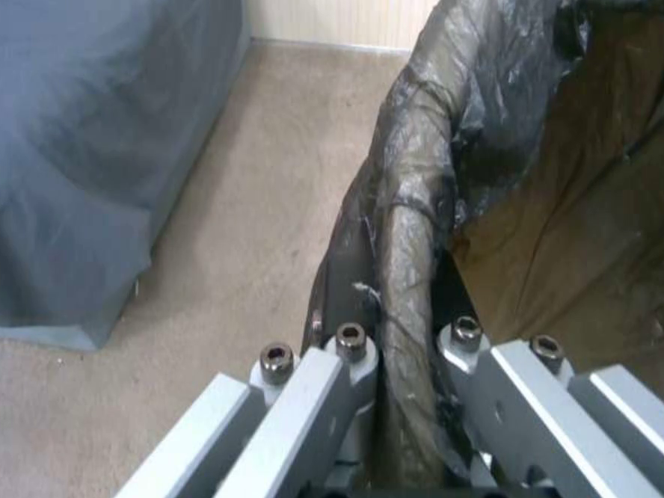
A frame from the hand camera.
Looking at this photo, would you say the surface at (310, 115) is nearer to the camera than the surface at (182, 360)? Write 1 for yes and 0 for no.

0

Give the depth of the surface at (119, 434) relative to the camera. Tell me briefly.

508 mm or so.

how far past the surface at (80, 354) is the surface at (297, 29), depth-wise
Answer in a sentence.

The surface at (297, 29) is farther by 443 mm.

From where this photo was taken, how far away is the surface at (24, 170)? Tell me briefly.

Looks like 365 mm.

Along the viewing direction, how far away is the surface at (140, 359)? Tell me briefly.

Estimated at 564 mm.

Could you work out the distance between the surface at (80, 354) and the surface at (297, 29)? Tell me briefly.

Around 789 mm.

